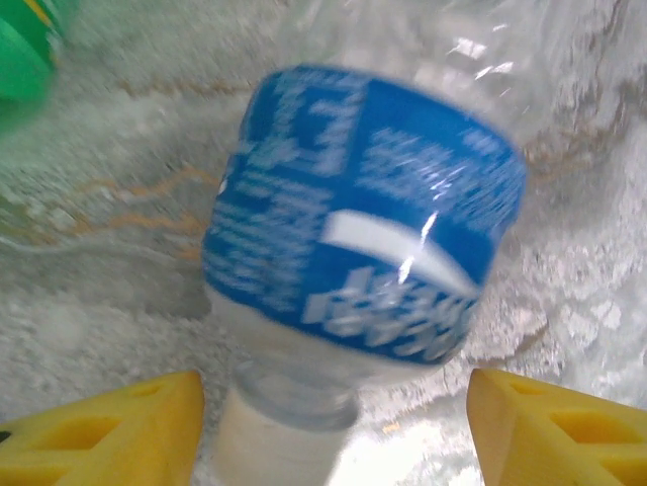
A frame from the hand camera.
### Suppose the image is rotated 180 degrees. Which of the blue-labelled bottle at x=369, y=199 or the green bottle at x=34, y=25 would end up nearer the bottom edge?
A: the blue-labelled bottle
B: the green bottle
B

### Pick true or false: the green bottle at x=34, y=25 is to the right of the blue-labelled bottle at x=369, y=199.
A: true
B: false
B

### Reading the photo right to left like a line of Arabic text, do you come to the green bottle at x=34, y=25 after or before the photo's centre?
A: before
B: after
B

